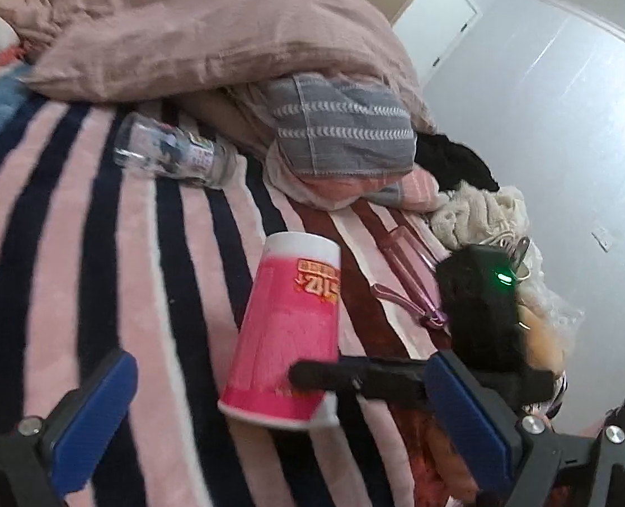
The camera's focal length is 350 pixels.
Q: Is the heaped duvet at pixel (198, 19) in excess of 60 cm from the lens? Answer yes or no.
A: No.
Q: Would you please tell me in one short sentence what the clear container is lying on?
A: The clear container is lying on the striped blanket.
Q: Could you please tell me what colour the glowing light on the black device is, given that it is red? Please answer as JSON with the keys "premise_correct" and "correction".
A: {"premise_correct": false, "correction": "The glowing light on the black device is green, not red."}
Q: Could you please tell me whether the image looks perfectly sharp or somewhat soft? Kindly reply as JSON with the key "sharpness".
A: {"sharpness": "somewhat soft"}
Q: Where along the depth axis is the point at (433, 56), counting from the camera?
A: 274.3 cm.
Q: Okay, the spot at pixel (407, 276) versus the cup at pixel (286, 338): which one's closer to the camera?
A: The cup.
